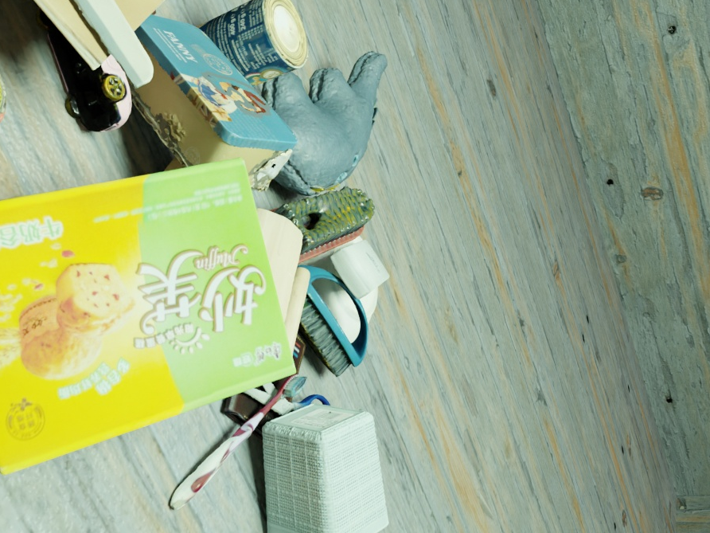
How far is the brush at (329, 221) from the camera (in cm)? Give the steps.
Edges: (273, 211), (373, 205)
Actual size across the view ≈ 10.8 cm
Apparent size = √((373 − 273)² + (211 − 205)²) = 100 px
Focal length ≈ 730 px
Depth = focal length × actual size ÷ apparent size = 730 × 10.8 ÷ 100 = 78.8 cm
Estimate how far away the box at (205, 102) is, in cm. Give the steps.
Edges: (137, 32), (269, 183)
Actual size across the view ≈ 16.9 cm
Apparent size = √((269 − 137)² + (183 − 32)²) = 201 px
Depth = focal length × actual size ÷ apparent size = 730 × 16.9 ÷ 201 = 61.4 cm
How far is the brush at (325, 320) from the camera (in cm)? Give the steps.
Edges: (305, 266), (363, 359)
Actual size across the view ≈ 11.8 cm
Apparent size = √((363 − 305)² + (359 − 266)²) = 110 px
Depth = focal length × actual size ÷ apparent size = 730 × 11.8 ÷ 110 = 78.3 cm
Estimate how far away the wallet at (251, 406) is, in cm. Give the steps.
Edges: (220, 412), (306, 341)
Actual size across the view ≈ 11.1 cm
Apparent size = √((306 − 220)² + (412 − 341)²) = 112 px
Depth = focal length × actual size ÷ apparent size = 730 × 11.1 ÷ 112 = 72.3 cm
